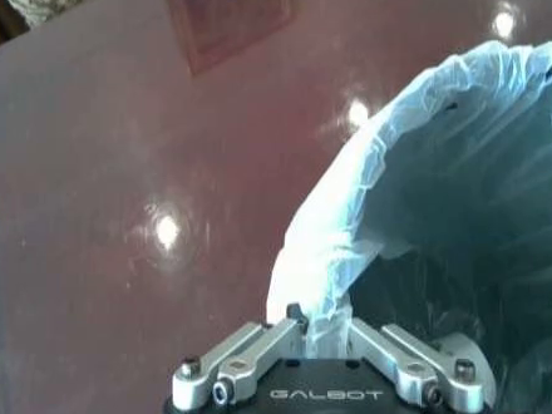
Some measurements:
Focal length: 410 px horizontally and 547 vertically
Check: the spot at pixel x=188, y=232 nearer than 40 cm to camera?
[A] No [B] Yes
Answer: A
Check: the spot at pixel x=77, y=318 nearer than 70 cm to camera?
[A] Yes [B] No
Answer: A
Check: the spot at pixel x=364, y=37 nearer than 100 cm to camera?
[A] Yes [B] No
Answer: A
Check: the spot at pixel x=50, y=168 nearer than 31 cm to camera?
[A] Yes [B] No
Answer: B
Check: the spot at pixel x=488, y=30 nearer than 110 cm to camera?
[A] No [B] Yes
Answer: B
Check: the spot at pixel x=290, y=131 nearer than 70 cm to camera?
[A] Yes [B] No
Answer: A
